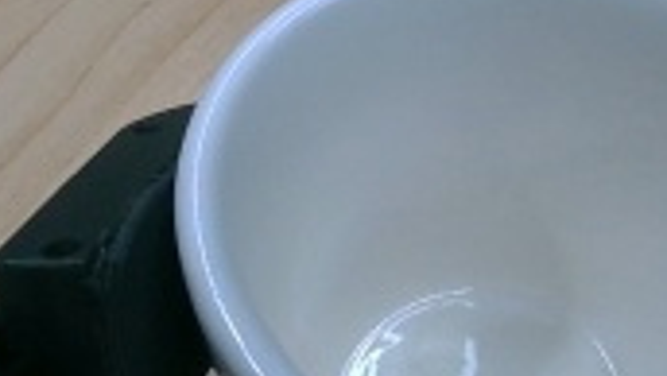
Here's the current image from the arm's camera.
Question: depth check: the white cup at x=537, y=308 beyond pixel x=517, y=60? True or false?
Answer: true

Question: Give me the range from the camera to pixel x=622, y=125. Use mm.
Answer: 99 mm

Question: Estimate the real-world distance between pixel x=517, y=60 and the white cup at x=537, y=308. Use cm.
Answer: 4.1 cm

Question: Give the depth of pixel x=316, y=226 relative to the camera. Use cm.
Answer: 10.4 cm

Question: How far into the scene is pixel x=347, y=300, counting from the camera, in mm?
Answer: 115 mm

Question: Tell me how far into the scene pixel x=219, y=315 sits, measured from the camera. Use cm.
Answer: 7.2 cm

